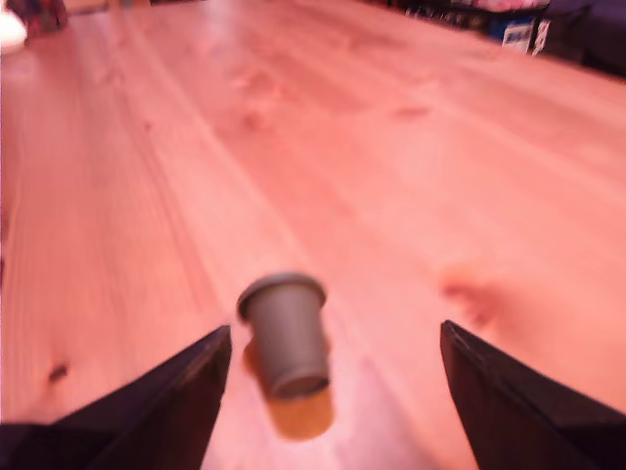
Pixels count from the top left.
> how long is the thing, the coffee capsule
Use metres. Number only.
0.044
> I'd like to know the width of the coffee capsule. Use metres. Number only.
0.027
